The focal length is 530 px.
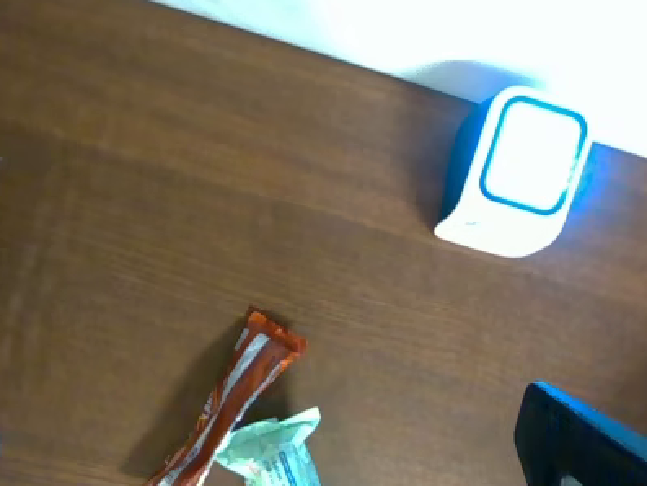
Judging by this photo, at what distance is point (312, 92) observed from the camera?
0.497 meters

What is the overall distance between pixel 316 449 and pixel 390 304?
137 millimetres

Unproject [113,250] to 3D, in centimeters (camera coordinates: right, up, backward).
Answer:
(-17.5, -0.6, -42.4)

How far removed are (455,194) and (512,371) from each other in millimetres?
167

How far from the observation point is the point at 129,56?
458mm

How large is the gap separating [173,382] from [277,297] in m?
0.110

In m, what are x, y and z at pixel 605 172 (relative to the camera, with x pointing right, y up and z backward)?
(0.280, 0.072, -0.563)

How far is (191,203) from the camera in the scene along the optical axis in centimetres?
44.8

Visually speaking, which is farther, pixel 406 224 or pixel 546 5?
pixel 406 224

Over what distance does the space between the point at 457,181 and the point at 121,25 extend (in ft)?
1.094

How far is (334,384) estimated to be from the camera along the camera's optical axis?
452mm

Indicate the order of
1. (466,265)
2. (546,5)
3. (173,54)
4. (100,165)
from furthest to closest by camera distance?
(466,265), (173,54), (100,165), (546,5)

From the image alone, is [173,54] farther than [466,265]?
No

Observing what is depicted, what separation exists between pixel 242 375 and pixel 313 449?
8.4cm

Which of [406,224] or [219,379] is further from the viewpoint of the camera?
[406,224]

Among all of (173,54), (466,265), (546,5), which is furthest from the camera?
(466,265)

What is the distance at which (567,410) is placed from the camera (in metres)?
0.087

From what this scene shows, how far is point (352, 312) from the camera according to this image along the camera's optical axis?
18.42 inches

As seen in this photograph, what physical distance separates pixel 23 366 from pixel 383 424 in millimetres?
297

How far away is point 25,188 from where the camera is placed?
41.4 cm

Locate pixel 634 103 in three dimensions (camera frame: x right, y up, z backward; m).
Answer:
(0.268, 0.122, -0.489)

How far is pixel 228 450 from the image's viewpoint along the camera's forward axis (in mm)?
406

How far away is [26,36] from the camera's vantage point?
1.432ft
